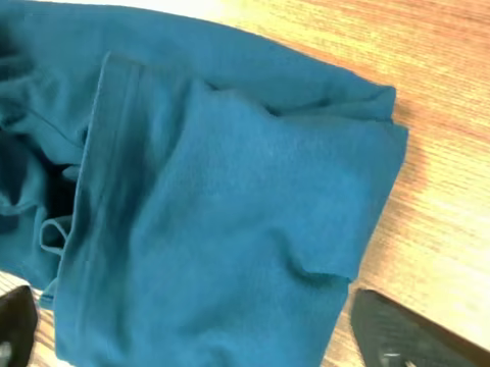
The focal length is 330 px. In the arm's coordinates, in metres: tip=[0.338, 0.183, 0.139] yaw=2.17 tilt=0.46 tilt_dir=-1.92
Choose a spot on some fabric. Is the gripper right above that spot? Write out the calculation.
Fabric: at (133, 158)
Spot straight below the gripper: (252, 227)
Gap right in the picture ≈ -0.076 m
Gap up in the picture ≈ 0.042 m
Picture right, in the arm's axes = (cos(yaw), sin(yaw)) = (cos(2.17), sin(2.17)) = (-0.564, 0.826)
Picture up, in the arm's axes = (-sin(yaw), cos(yaw)) = (-0.826, -0.564)
Move = gap right × picture right + gap up × picture up = -0.076 × (-0.564, 0.826) + 0.042 × (-0.826, -0.564) = (0.008, -0.086) m
Target = tip + move = (0.338, 0.183) + (0.008, -0.086) = (0.346, 0.097) m
Length of the move = √(0.008² + (-0.086)²) = 0.086 m
Lined up (within 0.02 m)? 0.086 ≥ 0.02, so no
